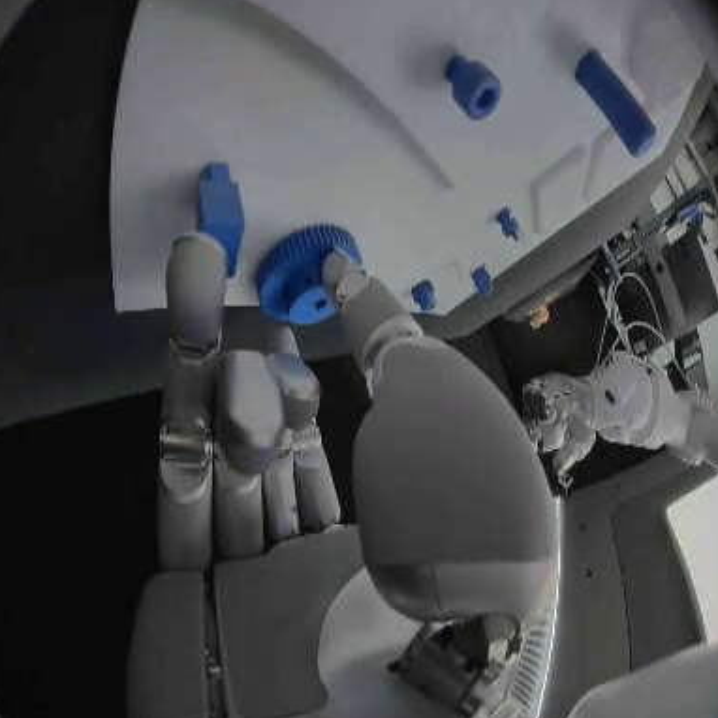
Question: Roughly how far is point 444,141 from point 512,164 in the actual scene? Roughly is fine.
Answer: 6 centimetres

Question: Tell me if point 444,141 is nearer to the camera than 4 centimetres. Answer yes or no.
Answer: no

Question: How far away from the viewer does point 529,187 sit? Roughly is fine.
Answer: 15 centimetres

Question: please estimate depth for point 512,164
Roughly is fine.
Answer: 12 centimetres

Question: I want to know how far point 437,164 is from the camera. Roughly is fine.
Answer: 11 centimetres

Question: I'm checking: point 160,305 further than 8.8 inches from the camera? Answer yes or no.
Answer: no

